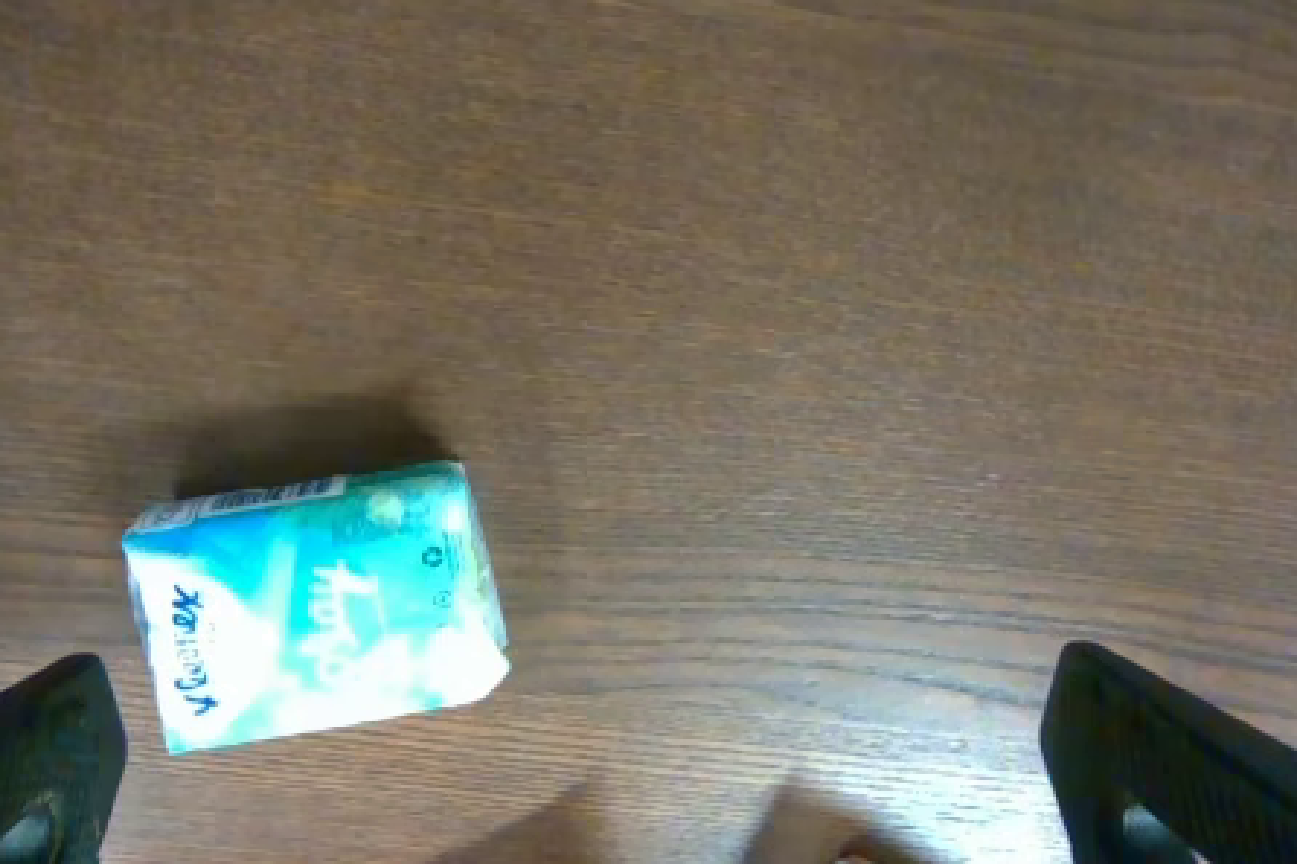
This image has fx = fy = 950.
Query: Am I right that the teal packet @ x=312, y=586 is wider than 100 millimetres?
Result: no
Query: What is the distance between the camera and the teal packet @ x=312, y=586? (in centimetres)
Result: 20.1 centimetres
